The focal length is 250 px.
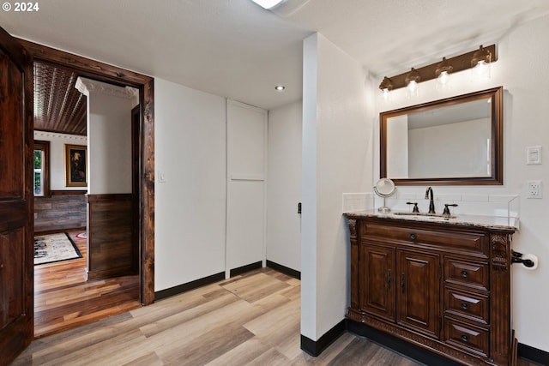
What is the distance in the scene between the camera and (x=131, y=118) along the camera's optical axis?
3.29m

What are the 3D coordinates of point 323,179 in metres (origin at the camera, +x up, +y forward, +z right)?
(0.03, 1.81, 0.36)

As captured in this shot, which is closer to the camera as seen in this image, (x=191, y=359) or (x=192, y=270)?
(x=191, y=359)

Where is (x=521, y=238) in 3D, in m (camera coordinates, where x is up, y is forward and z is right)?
(-0.37, 1.65, 1.64)

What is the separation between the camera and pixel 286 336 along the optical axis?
195 cm

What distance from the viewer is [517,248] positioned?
166 centimetres

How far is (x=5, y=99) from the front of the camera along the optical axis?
1596 millimetres

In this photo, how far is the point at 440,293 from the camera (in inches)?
62.5

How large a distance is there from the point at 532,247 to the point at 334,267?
4.18 feet

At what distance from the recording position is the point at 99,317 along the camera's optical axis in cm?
218

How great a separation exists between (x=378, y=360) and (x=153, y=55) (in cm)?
285

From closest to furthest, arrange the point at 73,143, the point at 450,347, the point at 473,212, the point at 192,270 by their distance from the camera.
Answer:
the point at 450,347 → the point at 473,212 → the point at 192,270 → the point at 73,143

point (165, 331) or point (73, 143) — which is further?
point (73, 143)

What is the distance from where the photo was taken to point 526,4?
1.48 m

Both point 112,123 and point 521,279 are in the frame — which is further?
point 112,123

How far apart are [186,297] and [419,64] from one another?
122 inches

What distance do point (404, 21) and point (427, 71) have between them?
2.03 ft

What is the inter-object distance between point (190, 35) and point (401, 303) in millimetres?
2411

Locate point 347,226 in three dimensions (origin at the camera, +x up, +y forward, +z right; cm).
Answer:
(-36, 204, 60)

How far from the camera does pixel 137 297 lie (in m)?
2.57

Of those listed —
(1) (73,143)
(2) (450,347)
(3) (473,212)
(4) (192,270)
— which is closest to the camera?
(2) (450,347)

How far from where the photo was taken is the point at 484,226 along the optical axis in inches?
54.4

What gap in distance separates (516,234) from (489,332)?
69 cm
